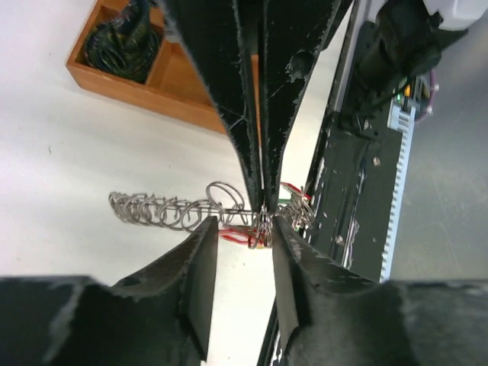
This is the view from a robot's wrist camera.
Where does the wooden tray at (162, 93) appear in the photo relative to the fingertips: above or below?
above
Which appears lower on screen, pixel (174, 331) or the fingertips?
pixel (174, 331)
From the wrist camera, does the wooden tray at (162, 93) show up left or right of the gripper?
left
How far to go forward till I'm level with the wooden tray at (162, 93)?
21.0 cm
